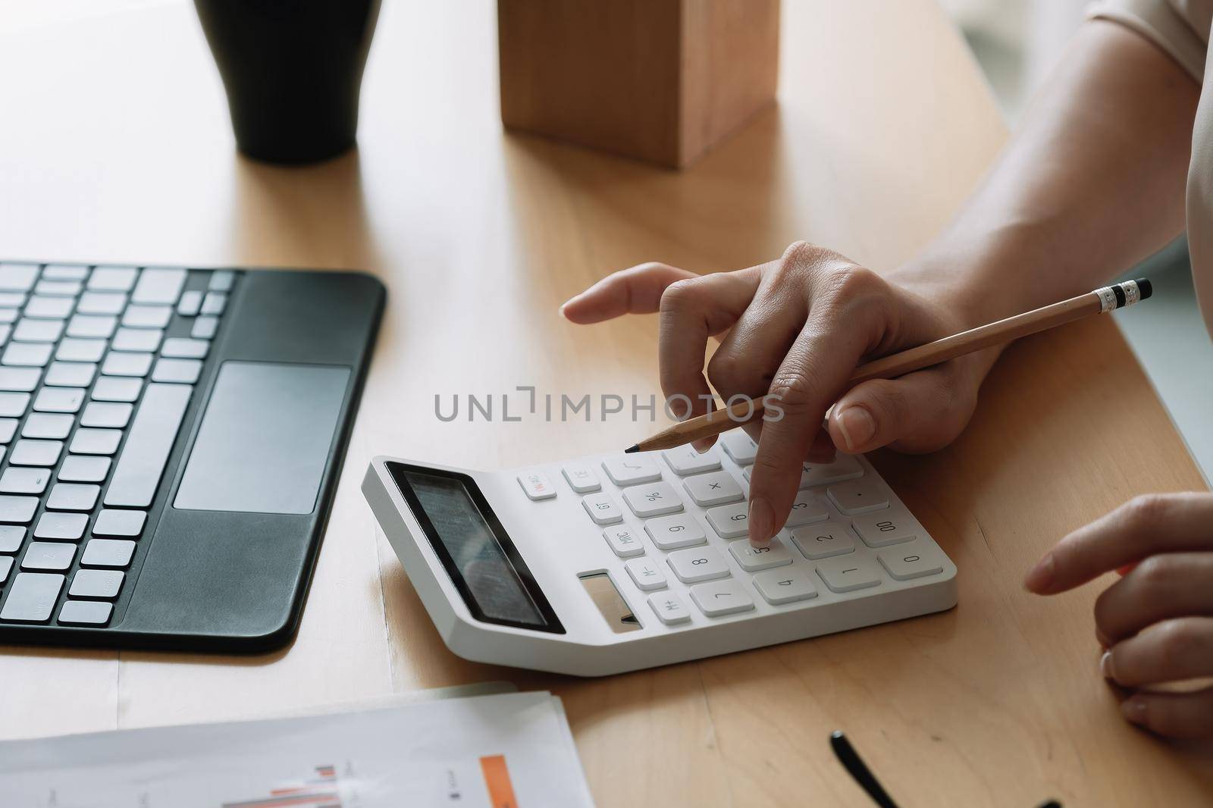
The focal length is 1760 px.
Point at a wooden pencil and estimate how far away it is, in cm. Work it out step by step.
Pixel: (919, 358)
Edge pixels: (628, 449), (1149, 285)
Size in the image = √((1149 - 628)² + (449 - 285)²) = 546 px
Real size ≈ 17.3 cm
Distance from the camera = focal length · real size / size in the image = 1760 · 17.3 / 546 = 55.8 cm
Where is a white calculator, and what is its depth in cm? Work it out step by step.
Pixel: (649, 555)
Edge pixels: (392, 546), (950, 561)
Size in the image = √((950 - 392)² + (561 - 546)²) = 558 px
Real size ≈ 16.9 cm
Distance from the camera = focal length · real size / size in the image = 1760 · 16.9 / 558 = 53.3 cm
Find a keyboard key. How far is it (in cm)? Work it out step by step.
Pixel: (145, 446)
Edge pixels: (124, 504), (175, 387)
Size in the image = √((175 - 124)² + (504 - 387)²) = 128 px
Real size ≈ 4.3 cm
Distance from the camera = focal length · real size / size in the image = 1760 · 4.3 / 128 = 59.1 cm
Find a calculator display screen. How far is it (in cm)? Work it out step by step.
Pixel: (474, 549)
Edge pixels: (403, 464), (540, 630)
Size in the image = √((540 - 403)² + (630 - 464)²) = 215 px
Real size ≈ 6.5 cm
Distance from the camera = focal length · real size / size in the image = 1760 · 6.5 / 215 = 53.2 cm
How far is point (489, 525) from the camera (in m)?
0.542
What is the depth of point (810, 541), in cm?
54.2
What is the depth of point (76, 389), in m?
0.617
